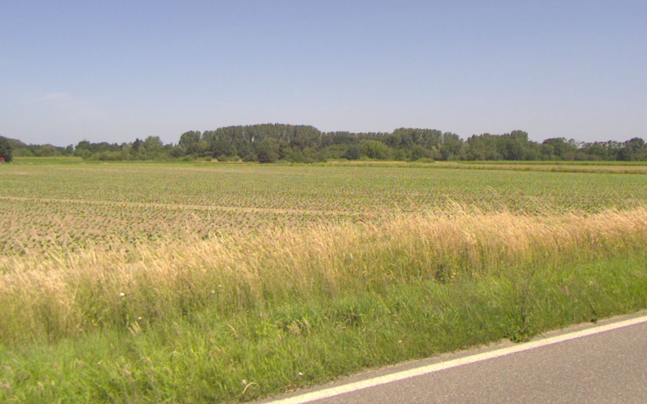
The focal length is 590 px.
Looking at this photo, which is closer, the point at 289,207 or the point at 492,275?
the point at 492,275

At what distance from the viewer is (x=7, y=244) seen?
1417 cm

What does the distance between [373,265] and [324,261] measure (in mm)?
729

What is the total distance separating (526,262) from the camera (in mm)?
8278

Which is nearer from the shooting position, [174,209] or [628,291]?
[628,291]

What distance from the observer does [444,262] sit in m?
7.43

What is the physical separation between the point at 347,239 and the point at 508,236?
2.26m

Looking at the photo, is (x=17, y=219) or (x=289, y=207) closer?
(x=17, y=219)

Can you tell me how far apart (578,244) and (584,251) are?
14 centimetres

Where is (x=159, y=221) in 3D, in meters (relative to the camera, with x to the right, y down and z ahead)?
(-6.13, 0.68, 21.69)

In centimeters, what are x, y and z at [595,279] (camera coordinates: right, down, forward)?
(303, 83, 687)

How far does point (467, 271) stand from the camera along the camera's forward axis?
25.4ft

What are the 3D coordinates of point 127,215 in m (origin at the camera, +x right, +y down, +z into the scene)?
(-8.03, 0.53, 23.63)

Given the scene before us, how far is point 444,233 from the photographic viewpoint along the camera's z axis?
27.1 ft

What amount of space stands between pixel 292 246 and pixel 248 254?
1.96 feet

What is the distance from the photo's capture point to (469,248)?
7.88 meters

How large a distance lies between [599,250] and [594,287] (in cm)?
305

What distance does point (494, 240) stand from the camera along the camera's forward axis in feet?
27.2

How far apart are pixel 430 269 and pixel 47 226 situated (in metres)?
16.7

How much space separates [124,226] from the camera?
755 inches

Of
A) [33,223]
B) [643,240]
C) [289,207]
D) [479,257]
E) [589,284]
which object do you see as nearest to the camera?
[589,284]

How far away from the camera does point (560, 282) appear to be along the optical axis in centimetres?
698

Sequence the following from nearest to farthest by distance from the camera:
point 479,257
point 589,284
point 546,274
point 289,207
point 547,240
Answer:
point 589,284
point 546,274
point 479,257
point 547,240
point 289,207
